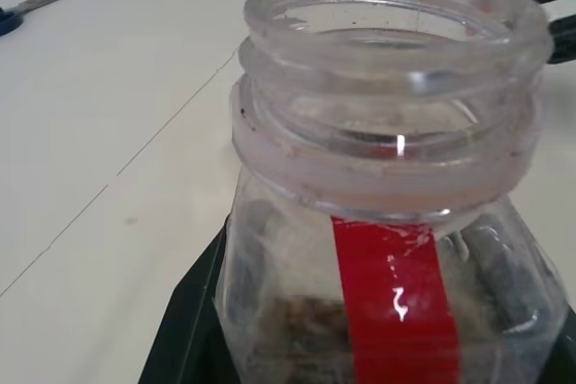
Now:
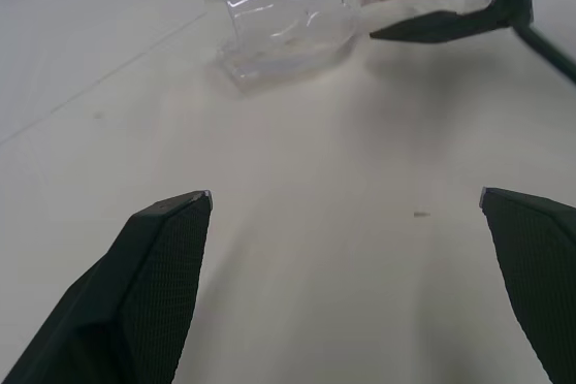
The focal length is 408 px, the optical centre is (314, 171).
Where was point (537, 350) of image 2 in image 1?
on the gripper
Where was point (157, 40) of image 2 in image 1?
[164, 119]
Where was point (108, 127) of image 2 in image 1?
[144, 234]
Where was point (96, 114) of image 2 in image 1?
[125, 217]
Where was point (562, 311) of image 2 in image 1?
on the gripper
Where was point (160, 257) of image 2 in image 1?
on the gripper
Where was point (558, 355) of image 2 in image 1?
on the gripper
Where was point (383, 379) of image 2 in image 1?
out of view
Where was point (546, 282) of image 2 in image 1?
on the gripper
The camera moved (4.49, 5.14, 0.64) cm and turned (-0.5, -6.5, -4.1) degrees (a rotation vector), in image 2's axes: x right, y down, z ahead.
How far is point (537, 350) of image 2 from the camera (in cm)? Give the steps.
In image 1: it moves with the camera, so can't triangulate
Depth ≈ 7.8 cm
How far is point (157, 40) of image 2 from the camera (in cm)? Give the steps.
In image 1: (164, 119)
Lens distortion: small
Without the rotation = (164, 119) rotated by (0.5, 6.5, 4.1) degrees = (218, 109)
Disparity in y = 109 − 40 = 69 px
Pixels from centre = 109 − 171 = -62 px
Depth = (focal length × move down − pixels from centre × move ahead) / disparity = (408 × 5.14 − (-62) × 0.64) / 69 = (2097.12 − (-39.68)) / 69 = 2136.8 / 69 = 31.0 cm
